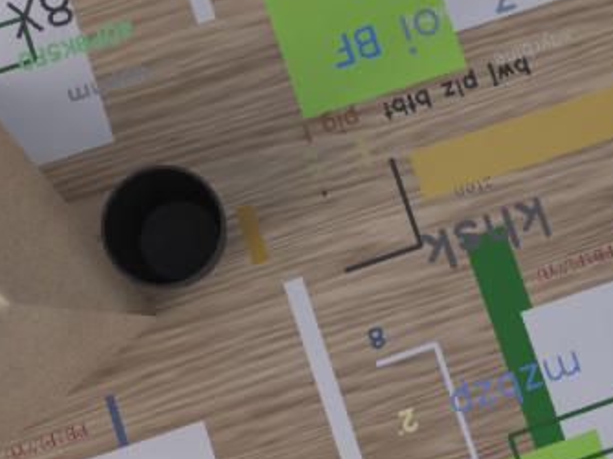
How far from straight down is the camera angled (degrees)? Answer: 5
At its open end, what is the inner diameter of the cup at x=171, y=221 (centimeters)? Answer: 4
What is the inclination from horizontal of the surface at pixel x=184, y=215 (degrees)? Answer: 0
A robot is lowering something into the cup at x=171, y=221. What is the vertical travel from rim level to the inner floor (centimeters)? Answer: 6
